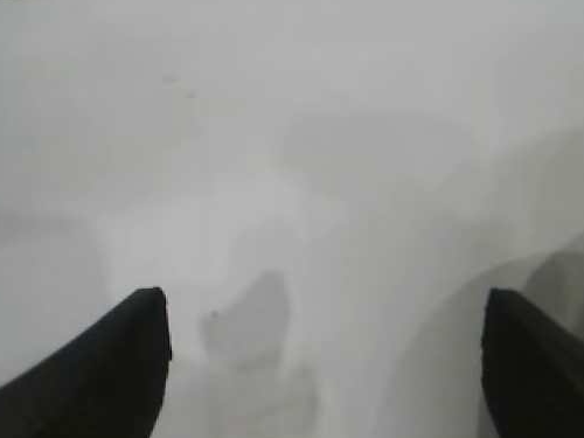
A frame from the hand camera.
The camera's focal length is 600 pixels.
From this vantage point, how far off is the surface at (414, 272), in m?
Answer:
It's roughly 0.276 meters from the lens.
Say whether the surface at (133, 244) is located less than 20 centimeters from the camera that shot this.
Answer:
no
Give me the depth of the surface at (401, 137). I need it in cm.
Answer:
Its depth is about 28.8 centimeters.
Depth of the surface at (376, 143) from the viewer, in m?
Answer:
Depth: 0.283 meters.
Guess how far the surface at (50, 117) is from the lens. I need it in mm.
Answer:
Approximately 244 millimeters.
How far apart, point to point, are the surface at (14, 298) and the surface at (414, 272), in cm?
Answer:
Roughly 16.3 centimeters in a straight line.
